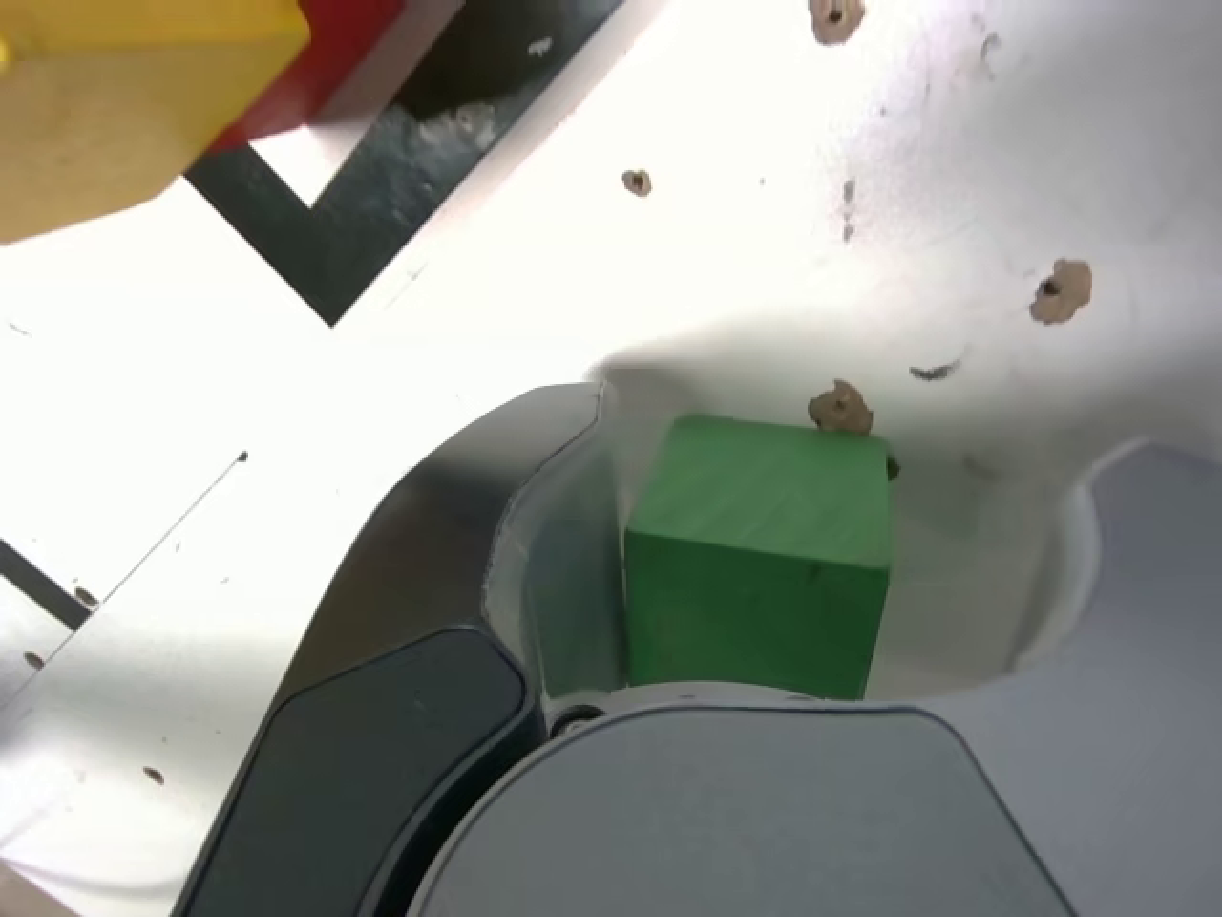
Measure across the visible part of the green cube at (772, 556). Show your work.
True size ≈ 4.0 cm
Edge pixels: (624, 547), (891, 565)
Apparent size = √((891 − 624)² + (565 − 547)²) = 268 px
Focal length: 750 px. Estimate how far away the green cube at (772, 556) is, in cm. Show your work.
Distance from the camera = focal length × true size / apparent size = 750 × 4.0 / 268 = 11.2 cm
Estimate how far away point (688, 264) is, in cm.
13.3
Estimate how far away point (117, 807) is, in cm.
33.7
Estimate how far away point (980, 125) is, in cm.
10.9
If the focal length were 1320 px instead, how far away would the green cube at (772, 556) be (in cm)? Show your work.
Distance from the camera = focal length × true size / apparent size = 1320 × 4.0 / 268 = 19.7 cm
